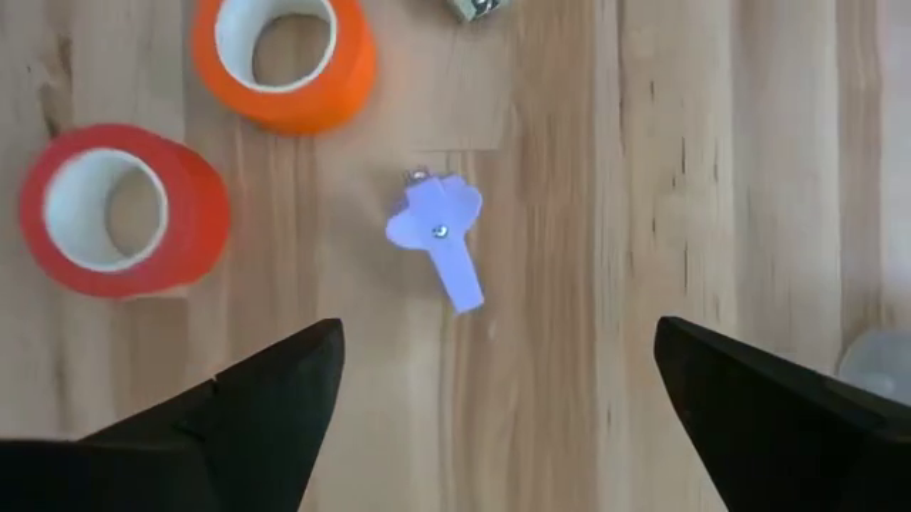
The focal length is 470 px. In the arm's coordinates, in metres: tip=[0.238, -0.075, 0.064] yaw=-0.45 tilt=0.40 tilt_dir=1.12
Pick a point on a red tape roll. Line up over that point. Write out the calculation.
Red tape roll: at (121, 206)
Spot straight below the gripper: (490, 311)
Gap right in the image: about -0.151 m
Gap up in the image: about 0.041 m
Image right, in the arm's axes = (cos(yaw), sin(yaw)) = (cos(-0.45), sin(-0.45)) = (0.900, -0.435)
Image up, in the arm's axes = (-sin(yaw), cos(yaw)) = (0.435, 0.900)
Move = gap right * image right + gap up * image up = -0.151 * (0.900, -0.435) + 0.041 * (0.435, 0.900) = (-0.118, 0.103) m
Goal = tip + move = (0.238, -0.075) + (-0.118, 0.103) = (0.120, 0.028) m
Length of the move = sqrt((-0.118)^2 + 0.103^2) = 0.157 m
Lined up before moving (within 0.02 m)? 0.157 >= 0.02, so no
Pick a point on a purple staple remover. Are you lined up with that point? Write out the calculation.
Purple staple remover: at (443, 248)
Spot straight below the gripper: (490, 311)
Gap right in the image: about -0.018 m
Gap up in the image: about 0.024 m
Image right, in the arm's axes = (cos(yaw), sin(yaw)) = (cos(-0.45), sin(-0.45)) = (0.900, -0.435)
Image up, in the arm's axes = (-sin(yaw), cos(yaw)) = (0.435, 0.900)
Move = gap right * image right + gap up * image up = -0.018 * (0.900, -0.435) + 0.024 * (0.435, 0.900) = (-0.006, 0.029) m
Goal = tip + move = (0.238, -0.075) + (-0.006, 0.029) = (0.232, -0.046) m
Length of the move = sqrt((-0.006)^2 + 0.029^2) = 0.030 m
Lined up (within 0.02 m)? 0.030 >= 0.02, so no
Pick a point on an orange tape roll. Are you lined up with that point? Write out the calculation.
Orange tape roll: at (286, 59)
Spot straight below the gripper: (490, 311)
Gap right in the image: about -0.084 m
Gap up in the image: about 0.102 m
Image right, in the arm's axes = (cos(yaw), sin(yaw)) = (cos(-0.45), sin(-0.45)) = (0.900, -0.435)
Image up, in the arm's axes = (-sin(yaw), cos(yaw)) = (0.435, 0.900)
Move = gap right * image right + gap up * image up = -0.084 * (0.900, -0.435) + 0.102 * (0.435, 0.900) = (-0.031, 0.128) m
Goal = tip + move = (0.238, -0.075) + (-0.031, 0.128) = (0.207, 0.053) m
Length of the move = sqrt((-0.031)^2 + 0.128^2) = 0.132 m
Lined up (within 0.02 m)? 0.132 >= 0.02, so no
